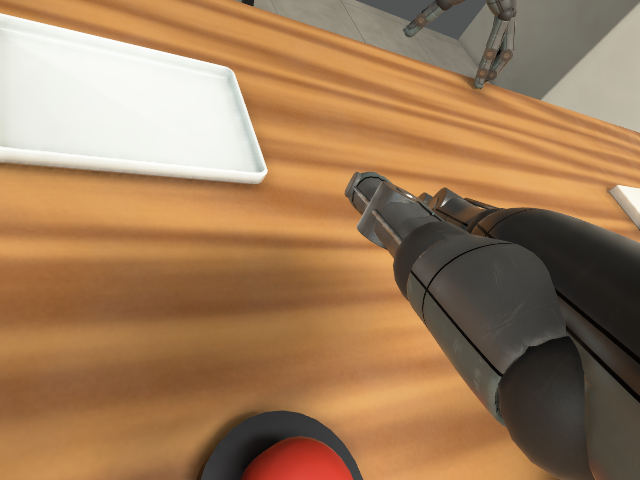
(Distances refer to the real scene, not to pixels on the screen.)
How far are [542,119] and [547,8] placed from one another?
9.193 ft

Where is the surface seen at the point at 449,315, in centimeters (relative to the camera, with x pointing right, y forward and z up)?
(2.9, 10.1, -1.7)

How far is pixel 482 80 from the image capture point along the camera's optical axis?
70.8cm

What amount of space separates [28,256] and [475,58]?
377.2 centimetres

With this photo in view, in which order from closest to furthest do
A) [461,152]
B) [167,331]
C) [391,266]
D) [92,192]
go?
[167,331]
[92,192]
[391,266]
[461,152]

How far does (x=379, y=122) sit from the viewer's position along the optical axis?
0.507m

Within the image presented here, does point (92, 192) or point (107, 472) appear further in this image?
point (92, 192)

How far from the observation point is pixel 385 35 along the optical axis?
2.912 meters

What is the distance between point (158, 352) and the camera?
0.790 ft

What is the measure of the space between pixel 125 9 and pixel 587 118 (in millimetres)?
918

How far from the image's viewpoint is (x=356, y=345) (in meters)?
0.307

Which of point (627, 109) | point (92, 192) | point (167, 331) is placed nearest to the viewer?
point (167, 331)

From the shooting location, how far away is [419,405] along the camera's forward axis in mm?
302

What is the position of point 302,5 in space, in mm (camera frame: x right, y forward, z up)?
(-100, 2569, 1339)

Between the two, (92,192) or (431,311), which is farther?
(92,192)

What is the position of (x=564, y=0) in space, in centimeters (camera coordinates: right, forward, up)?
(157.7, 290.2, 154.5)

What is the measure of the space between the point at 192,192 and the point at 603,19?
325.7cm

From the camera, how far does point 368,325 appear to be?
32.2 centimetres

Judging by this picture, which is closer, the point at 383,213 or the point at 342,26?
the point at 383,213

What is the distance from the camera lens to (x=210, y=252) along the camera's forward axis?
29.5 cm

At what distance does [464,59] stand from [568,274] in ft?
12.246

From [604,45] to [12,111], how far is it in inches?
74.79

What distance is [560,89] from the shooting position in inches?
68.49
